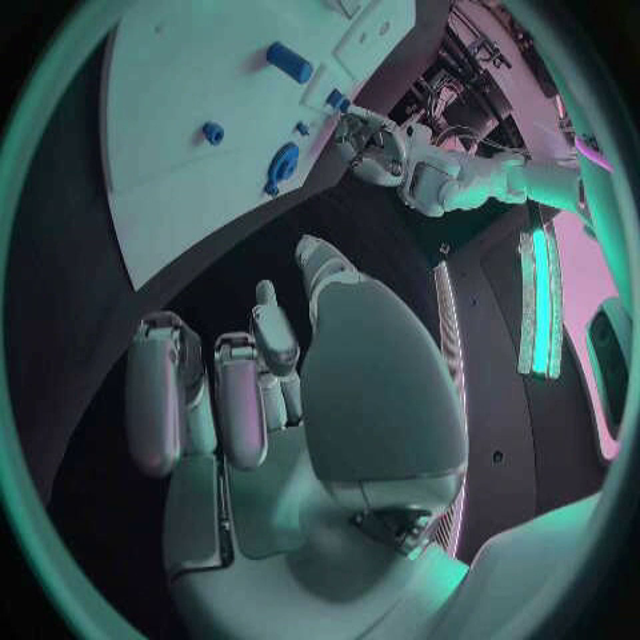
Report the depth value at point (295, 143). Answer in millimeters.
About 230 mm
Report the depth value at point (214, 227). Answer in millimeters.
About 218 mm
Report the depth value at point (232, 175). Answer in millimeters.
About 175 mm
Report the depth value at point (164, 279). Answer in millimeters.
About 199 mm
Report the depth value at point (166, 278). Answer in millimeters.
About 201 mm
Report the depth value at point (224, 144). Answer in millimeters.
About 130 mm
